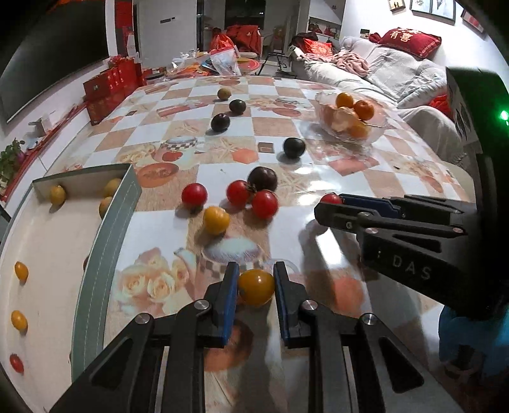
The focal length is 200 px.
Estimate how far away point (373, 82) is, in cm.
123.2
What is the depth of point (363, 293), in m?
0.129
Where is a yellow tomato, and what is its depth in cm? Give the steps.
Location: (216, 218)
Edges: (213, 234), (218, 206)
Size in the image = √((218 − 213)² + (234 − 206)²) = 28 px
Real size ≈ 2.1 cm
Distance = focal length × real size / size in the image = 200 × 2.1 / 28 = 15.0 cm
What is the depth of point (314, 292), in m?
0.129
